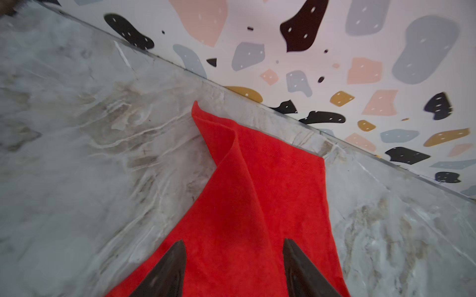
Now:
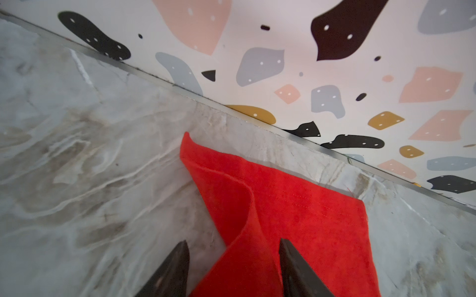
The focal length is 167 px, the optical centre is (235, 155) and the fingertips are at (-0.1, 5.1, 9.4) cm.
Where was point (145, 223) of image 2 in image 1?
[169, 158]
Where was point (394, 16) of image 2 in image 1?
[330, 23]
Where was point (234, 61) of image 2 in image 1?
[230, 52]
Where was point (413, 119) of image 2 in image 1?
[360, 97]
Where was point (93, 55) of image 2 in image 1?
[129, 45]
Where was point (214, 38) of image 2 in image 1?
[215, 35]
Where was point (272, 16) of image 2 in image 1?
[254, 21]
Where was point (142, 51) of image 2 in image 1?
[163, 43]
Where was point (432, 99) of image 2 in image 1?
[369, 81]
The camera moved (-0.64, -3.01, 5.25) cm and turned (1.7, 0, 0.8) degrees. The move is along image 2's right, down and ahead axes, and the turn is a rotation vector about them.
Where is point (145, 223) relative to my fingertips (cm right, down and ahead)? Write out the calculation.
Same point in image 1: (169, 158)
Lens distortion: small
With the camera's turn undone = (169, 158) rotated by (-1.7, 0, -0.8) degrees = (169, 164)
Disparity in y = 164 - 223 = -59 px
Pixels from centre = 164 - 155 = 9 px
Depth = (focal length * move down - pixels from centre * move ahead) / disparity = (167 * (-3.01) - 9 * 5.25) / (-59) = (-502.67 - 47.25) / (-59) = -549.92 / (-59) = 9.3 cm
Right of the camera ≈ -5.0 cm
Down from the camera ≈ 3.5 cm
From the fingertips = (right, down, depth) - fingertips = (-5.0, 3.5, 9.3) - (-0.1, 5.1, 9.4) = (-4.9, -1.6, -0.1) cm
Between the fingers? maybe
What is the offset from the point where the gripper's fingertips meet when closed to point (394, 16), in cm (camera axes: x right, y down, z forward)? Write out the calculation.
Same point in image 1: (330, 23)
Lens distortion: small
With the camera's turn undone = (330, 23) rotated by (-1.7, 0, -0.8) degrees = (326, 30)
Disparity in x = 326 - 394 = -68 px
Pixels from centre = 326 - 235 = 91 px
Depth = (focal length * move right - pixels from centre * move ahead) / disparity = (167 * (-0.64) - 91 * 5.25) / (-68) = (-106.88 - 477.75) / (-68) = -584.63 / (-68) = 8.6 cm
Right of the camera ≈ 8.2 cm
Down from the camera ≈ -6.7 cm
From the fingertips = (right, down, depth) - fingertips = (8.2, -6.7, 8.6) - (-0.1, 5.1, 9.4) = (8.3, -11.8, -0.8) cm
Between the fingers? no
